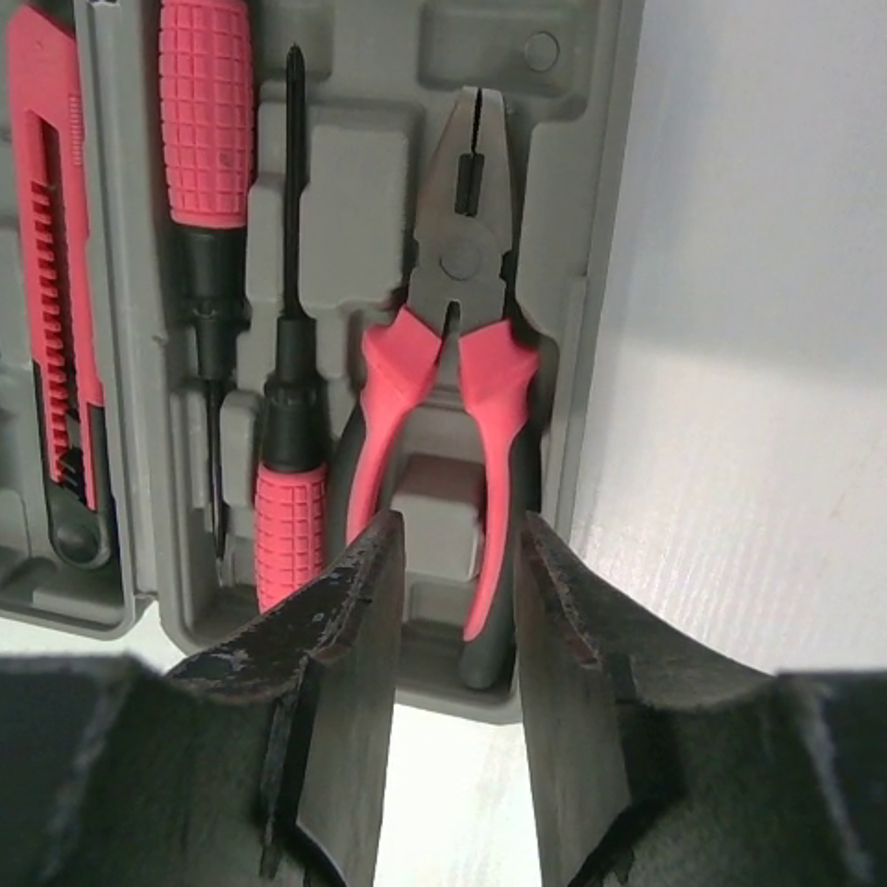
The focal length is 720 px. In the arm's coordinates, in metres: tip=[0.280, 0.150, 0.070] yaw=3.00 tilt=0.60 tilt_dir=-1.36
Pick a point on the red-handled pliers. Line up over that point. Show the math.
Red-handled pliers: at (466, 198)
Where the gripper would land: (491, 460)
Error right in the image ~ -0.008 m
Error up in the image ~ 0.064 m
Image right, in the arm's axes = (cos(yaw), sin(yaw)) = (cos(3.00), sin(3.00)) = (-0.990, 0.141)
Image up, in the arm's axes = (-sin(yaw), cos(yaw)) = (-0.141, -0.990)
Move = error right * image right + error up * image up = -0.008 * (-0.990, 0.141) + 0.064 * (-0.141, -0.990) = (-0.001, -0.064) m
Target = tip + move = (0.280, 0.150) + (-0.001, -0.064) = (0.279, 0.086) m
Length of the move = sqrt((-0.001)**2 + (-0.064)**2) = 0.064 m
Lined up to begin with (within 0.02 m)? 0.064 >= 0.02, so no
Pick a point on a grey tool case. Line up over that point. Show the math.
Grey tool case: at (388, 60)
Where the gripper would land: (491, 460)
Error right in the image ~ -0.029 m
Error up in the image ~ 0.095 m
Image right, in the arm's axes = (cos(yaw), sin(yaw)) = (cos(3.00), sin(3.00)) = (-0.990, 0.141)
Image up, in the arm's axes = (-sin(yaw), cos(yaw)) = (-0.141, -0.990)
Move = error right * image right + error up * image up = -0.029 * (-0.990, 0.141) + 0.095 * (-0.141, -0.990) = (0.015, -0.098) m
Target = tip + move = (0.280, 0.150) + (0.015, -0.098) = (0.295, 0.052) m
Length of the move = sqrt(0.015**2 + (-0.098)**2) = 0.099 m
Lined up to begin with (within 0.02 m)? 0.099 >= 0.02, so no
